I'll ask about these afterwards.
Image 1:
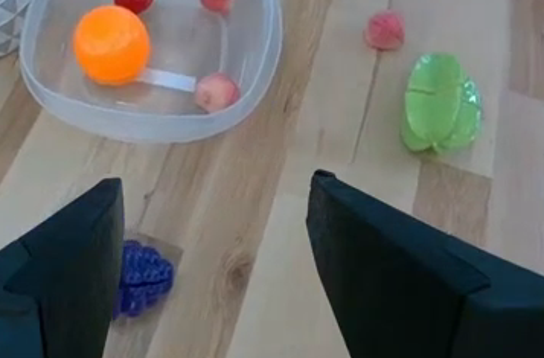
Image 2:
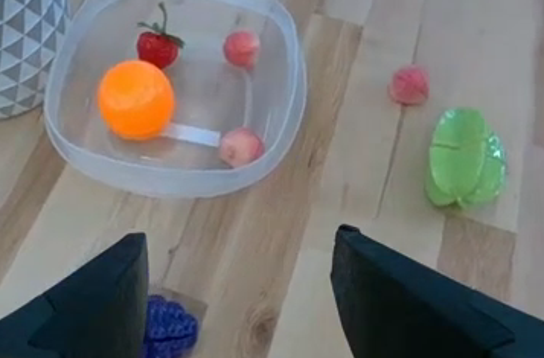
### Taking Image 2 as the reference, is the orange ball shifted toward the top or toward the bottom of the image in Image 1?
toward the top

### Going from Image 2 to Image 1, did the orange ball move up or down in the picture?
up

